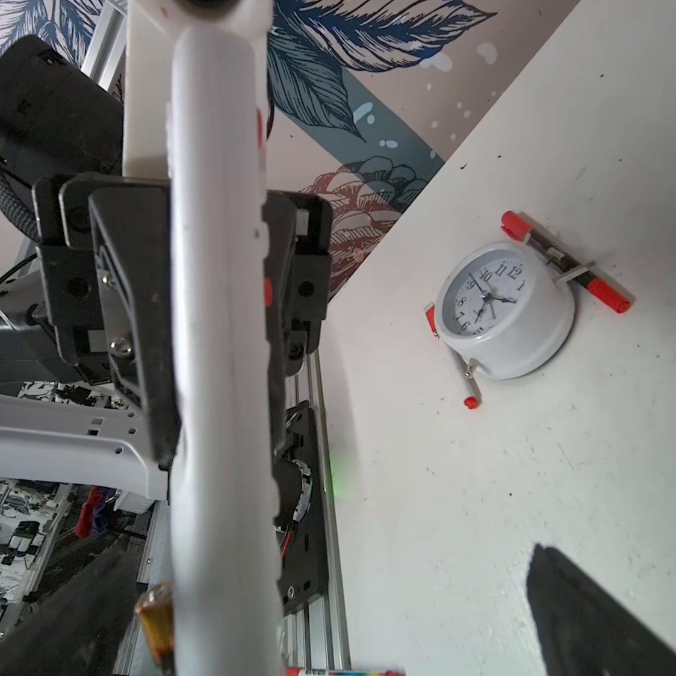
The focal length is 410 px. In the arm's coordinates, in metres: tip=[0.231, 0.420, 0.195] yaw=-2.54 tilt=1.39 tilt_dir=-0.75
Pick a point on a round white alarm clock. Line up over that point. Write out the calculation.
Round white alarm clock: at (502, 309)
Spot straight below the gripper: (327, 567)
Error right in the image ~ 0.019 m
Error up in the image ~ 0.174 m
Image right, in the arm's axes = (cos(yaw), sin(yaw)) = (cos(-2.54), sin(-2.54)) = (-0.824, -0.566)
Image up, in the arm's axes = (-sin(yaw), cos(yaw)) = (0.566, -0.824)
Move = error right * image right + error up * image up = 0.019 * (-0.824, -0.566) + 0.174 * (0.566, -0.824) = (0.083, -0.154) m
Goal = tip + move = (0.231, 0.420) + (0.083, -0.154) = (0.314, 0.266) m
Length of the move = sqrt(0.083**2 + (-0.154)**2) = 0.175 m
Already lined up (within 0.02 m)? 0.175 >= 0.02, so no
